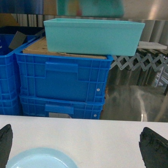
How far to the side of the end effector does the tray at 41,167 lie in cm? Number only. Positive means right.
-6.0

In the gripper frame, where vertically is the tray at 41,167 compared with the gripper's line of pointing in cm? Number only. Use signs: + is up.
-26.1

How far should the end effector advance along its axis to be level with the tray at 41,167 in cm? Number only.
15.4

